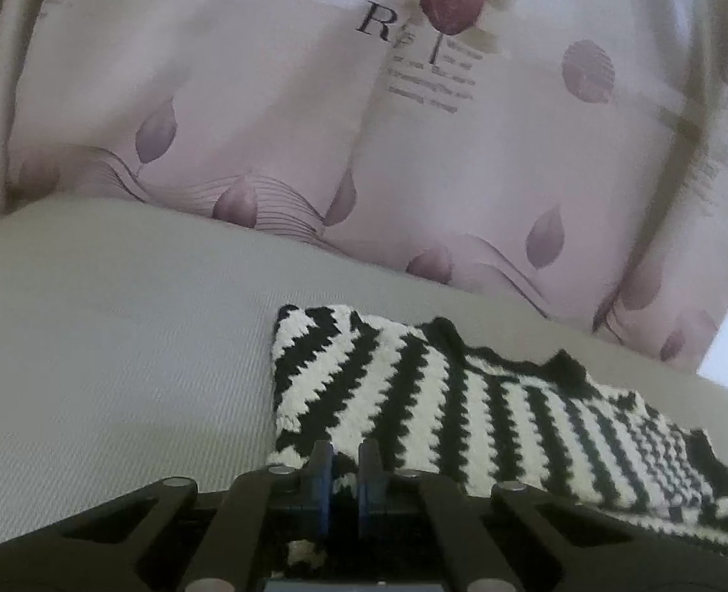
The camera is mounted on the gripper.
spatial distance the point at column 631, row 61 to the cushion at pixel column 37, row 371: 0.69 m
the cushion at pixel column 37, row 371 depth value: 0.26 m
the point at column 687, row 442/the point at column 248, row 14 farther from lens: The point at column 248, row 14
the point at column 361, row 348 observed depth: 0.37 m
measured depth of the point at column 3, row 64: 0.41 m
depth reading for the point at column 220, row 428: 0.28 m
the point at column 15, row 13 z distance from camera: 0.38 m
